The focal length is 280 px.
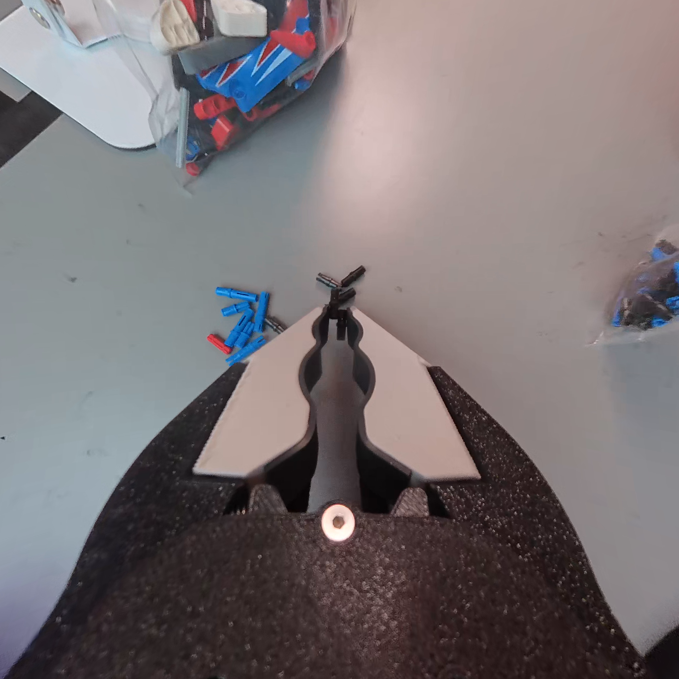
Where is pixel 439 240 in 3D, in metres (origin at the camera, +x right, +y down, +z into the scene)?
(0.062, -0.062, 0.178)

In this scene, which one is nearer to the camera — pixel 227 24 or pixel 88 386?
pixel 227 24

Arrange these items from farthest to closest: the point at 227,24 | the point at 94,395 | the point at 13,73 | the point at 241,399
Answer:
the point at 13,73 → the point at 94,395 → the point at 227,24 → the point at 241,399

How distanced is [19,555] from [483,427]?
218 millimetres

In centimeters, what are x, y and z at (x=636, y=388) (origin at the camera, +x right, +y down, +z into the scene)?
(16.4, 2.7, 15.8)

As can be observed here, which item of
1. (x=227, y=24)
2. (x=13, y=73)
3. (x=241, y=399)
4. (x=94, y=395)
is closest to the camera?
(x=241, y=399)

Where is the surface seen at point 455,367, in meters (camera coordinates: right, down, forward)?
(0.065, 0.016, 0.160)

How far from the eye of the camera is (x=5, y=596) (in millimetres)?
134

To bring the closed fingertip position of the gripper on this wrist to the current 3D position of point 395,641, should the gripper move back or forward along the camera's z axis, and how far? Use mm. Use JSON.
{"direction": "back", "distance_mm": 113}

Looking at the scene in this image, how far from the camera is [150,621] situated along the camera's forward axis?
4.1 cm

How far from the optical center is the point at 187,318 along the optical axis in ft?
0.54

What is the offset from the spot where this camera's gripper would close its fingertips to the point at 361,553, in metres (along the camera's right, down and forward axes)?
(0.004, 0.050, -0.105)

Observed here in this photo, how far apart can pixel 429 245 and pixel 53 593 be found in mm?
265

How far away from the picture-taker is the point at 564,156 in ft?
0.63

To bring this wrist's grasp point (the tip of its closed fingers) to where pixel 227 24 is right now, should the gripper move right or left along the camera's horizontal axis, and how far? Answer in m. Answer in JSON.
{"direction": "left", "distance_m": 0.053}

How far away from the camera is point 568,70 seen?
0.21 metres

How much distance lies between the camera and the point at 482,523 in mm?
55

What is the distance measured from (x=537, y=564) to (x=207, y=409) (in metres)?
0.08

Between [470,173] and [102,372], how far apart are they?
25.5 cm

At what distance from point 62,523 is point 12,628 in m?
0.04

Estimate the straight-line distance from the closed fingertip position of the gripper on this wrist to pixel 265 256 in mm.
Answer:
62

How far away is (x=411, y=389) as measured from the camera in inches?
3.41

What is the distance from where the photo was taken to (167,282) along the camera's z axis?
0.17 meters

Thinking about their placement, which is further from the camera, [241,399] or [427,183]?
[427,183]

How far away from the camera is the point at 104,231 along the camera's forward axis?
0.583 ft

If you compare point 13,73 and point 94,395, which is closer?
point 94,395

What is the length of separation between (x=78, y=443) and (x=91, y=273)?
0.319 ft
